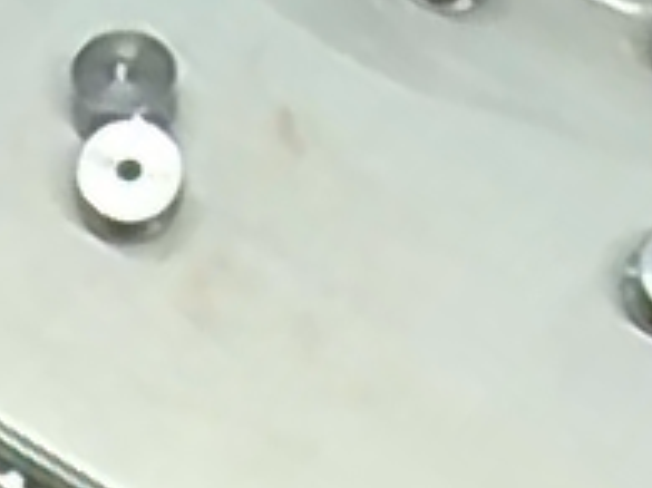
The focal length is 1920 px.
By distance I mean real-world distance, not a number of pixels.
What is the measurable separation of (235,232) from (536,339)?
0.146 ft

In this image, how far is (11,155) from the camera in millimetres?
271

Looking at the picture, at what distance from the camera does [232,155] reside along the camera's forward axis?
0.905 ft

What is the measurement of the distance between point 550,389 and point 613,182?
33 millimetres

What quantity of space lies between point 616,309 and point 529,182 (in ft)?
0.074

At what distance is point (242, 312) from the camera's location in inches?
10.56

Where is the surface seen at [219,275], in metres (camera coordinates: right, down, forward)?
(-0.015, 0.004, 0.270)

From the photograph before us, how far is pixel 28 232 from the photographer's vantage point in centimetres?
26.8

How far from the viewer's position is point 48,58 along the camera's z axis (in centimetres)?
27.7

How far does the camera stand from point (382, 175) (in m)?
0.280

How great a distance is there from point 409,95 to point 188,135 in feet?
0.111

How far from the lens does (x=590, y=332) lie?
0.273m

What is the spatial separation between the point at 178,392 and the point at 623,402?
0.201 feet

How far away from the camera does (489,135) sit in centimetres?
28.4

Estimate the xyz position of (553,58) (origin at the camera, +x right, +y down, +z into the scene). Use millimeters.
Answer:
(33, -27, 290)

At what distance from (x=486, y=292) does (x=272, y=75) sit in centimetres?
4.4

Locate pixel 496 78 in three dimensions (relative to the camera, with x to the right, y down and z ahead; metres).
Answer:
(0.025, -0.024, 0.288)

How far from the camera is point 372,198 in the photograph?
278 millimetres
